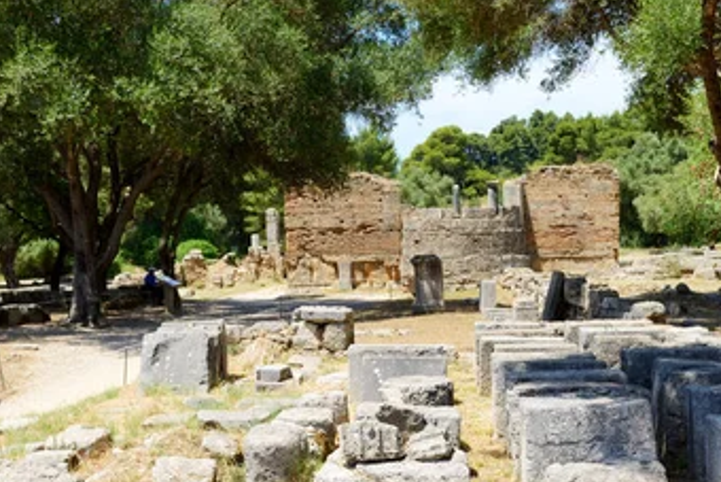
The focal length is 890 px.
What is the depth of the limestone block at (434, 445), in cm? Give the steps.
Edge pixels: (404, 448), (457, 447)
Real size: about 35.9 cm
Apparent size = sqrt((457 - 404)^2 + (448 - 447)^2) = 53 px
Distance from the camera = focal length * real size / apparent size = 890 * 35.9 / 53 = 602.8 cm
